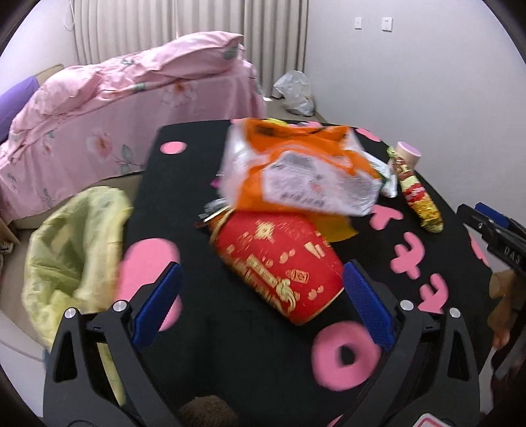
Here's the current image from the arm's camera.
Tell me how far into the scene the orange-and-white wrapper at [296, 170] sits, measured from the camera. 14.4 centimetres
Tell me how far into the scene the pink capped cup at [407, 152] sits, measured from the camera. 26.4 centimetres
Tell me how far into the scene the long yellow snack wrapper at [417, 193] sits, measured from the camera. 22.4 centimetres
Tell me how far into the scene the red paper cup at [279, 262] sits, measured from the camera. 11.7 centimetres
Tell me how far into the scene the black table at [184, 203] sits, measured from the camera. 21.2 centimetres
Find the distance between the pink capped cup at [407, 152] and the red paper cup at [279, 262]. 30.6 centimetres
